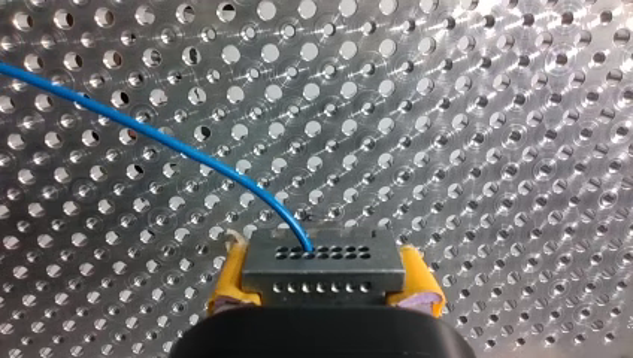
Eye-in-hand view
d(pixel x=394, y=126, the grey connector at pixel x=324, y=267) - 14.3 cm
